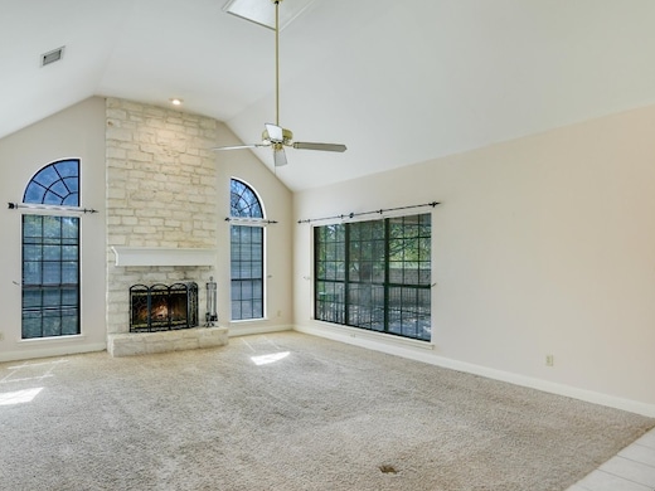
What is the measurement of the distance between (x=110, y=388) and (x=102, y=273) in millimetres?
2280

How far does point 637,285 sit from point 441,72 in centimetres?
274

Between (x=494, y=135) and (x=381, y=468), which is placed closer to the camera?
(x=381, y=468)

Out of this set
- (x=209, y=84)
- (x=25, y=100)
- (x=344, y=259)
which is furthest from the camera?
(x=344, y=259)

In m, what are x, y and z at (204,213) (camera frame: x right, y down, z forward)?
(-2.08, -0.53, 6.87)

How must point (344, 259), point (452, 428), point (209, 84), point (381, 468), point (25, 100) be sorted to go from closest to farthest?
1. point (381, 468)
2. point (452, 428)
3. point (25, 100)
4. point (209, 84)
5. point (344, 259)

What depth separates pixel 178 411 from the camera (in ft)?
12.1

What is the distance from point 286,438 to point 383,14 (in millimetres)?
3875

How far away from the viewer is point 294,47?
4.61 meters

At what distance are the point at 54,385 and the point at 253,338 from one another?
10.7 ft

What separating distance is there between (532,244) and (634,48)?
1.94 m

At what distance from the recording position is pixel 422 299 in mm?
5783

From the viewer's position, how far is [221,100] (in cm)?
619

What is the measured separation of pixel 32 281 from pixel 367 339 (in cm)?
495

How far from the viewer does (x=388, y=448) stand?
2994mm

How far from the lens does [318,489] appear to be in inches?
95.9

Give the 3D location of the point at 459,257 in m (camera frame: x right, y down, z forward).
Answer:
(1.64, 0.16, 5.29)

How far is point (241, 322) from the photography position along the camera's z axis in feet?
24.1

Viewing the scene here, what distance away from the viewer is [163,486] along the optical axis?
2419 mm

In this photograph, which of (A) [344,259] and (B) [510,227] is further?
(A) [344,259]

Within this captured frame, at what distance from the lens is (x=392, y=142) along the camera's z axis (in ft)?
18.7

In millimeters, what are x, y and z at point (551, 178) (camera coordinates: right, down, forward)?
(2317, -694, 4474)

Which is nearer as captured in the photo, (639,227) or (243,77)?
(639,227)
